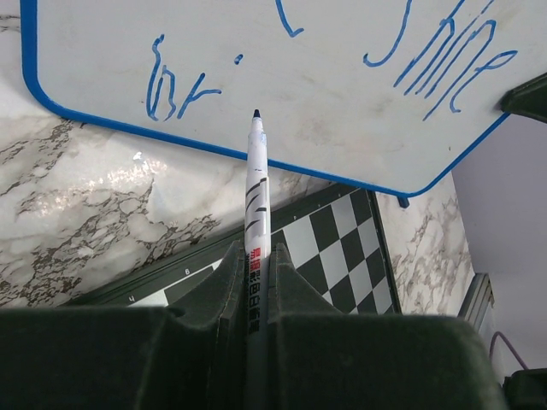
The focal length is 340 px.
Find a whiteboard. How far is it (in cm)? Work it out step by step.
Location: (374, 93)
Edges: (36, 97), (500, 97)
Size in the image = 500 - 36 = 464 px
Real size ≈ 28.8 cm
Depth = focal length × real size / size in the image = 340 × 28.8 / 464 = 21.1 cm
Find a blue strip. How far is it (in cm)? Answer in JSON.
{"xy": [29, 60], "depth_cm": 15.1}
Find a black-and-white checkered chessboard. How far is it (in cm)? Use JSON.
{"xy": [331, 237], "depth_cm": 31.0}
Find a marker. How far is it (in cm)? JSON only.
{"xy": [257, 194], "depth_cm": 13.5}
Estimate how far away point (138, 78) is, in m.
0.17
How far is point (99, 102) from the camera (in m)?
0.17
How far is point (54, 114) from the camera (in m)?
0.18
